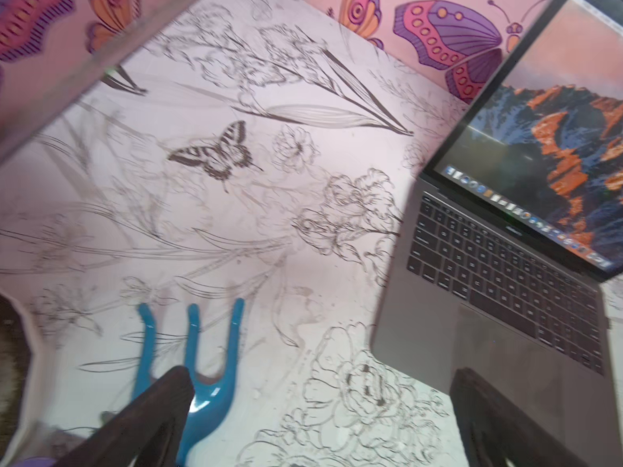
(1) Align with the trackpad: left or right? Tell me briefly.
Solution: Confirmed: right.
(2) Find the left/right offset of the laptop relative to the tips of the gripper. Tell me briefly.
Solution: Approximately 28.2 centimeters right.
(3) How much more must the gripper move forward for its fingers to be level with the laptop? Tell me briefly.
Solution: 23.7 centimeters ahead.
